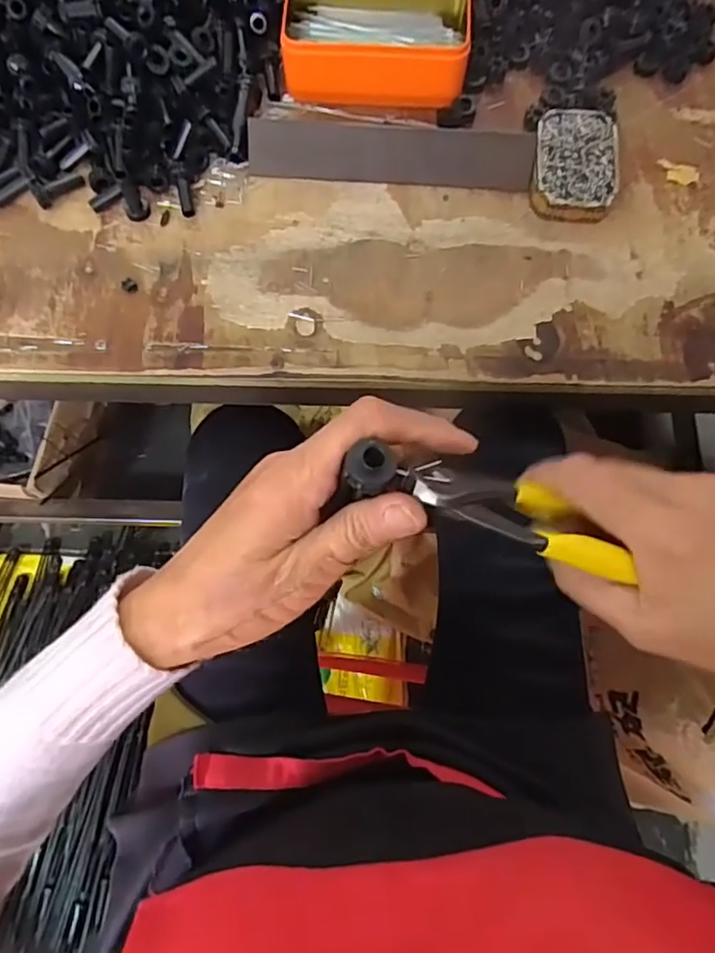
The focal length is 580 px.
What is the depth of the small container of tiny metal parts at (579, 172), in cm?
44.6
